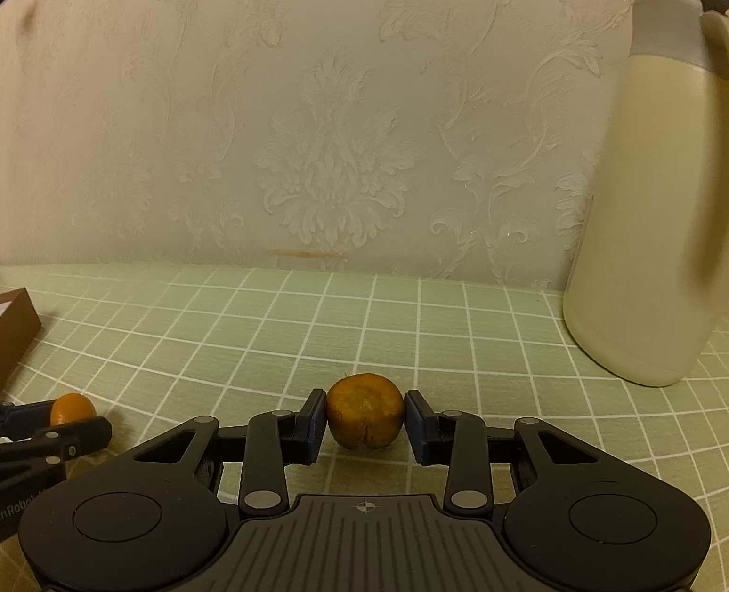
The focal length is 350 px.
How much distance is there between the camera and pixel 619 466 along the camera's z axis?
0.183 ft

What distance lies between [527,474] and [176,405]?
7.73 inches

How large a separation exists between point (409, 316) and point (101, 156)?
38.8cm

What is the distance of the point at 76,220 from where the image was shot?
1.151 feet

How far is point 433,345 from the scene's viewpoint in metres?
0.236

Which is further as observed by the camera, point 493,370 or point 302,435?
point 493,370

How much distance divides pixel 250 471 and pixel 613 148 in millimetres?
258

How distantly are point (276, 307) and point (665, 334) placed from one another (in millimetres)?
285

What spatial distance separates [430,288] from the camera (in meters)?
0.295

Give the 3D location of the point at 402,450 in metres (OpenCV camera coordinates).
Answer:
(0.019, 0.079, 0.167)

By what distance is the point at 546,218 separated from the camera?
28.2 centimetres

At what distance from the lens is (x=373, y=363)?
222 millimetres

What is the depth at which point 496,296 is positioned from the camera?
11.30 inches

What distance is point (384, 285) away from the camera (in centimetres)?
29.7

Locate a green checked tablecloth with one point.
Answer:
(319, 318)

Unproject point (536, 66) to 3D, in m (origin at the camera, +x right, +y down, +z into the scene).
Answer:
(0.138, -0.188, 0.215)

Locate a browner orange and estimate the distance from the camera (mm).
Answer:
(365, 411), 132 mm

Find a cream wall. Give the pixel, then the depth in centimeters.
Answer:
[338, 130], 27.3 centimeters

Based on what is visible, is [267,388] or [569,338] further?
[569,338]

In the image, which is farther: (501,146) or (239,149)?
(239,149)
